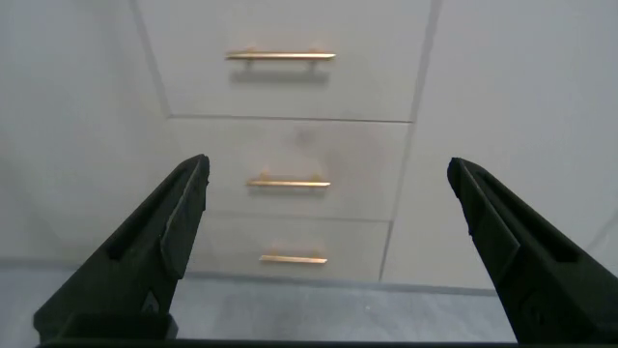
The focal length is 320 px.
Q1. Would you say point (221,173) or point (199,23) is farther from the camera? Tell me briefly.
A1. Probably point (221,173).

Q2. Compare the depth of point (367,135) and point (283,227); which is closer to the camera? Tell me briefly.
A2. Should be point (367,135).

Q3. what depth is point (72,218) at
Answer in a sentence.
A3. It's roughly 77.6 cm from the lens.

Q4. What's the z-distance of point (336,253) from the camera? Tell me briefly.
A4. 78.3 cm, roughly.

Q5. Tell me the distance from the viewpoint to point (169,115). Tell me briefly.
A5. Looks like 55.2 cm.

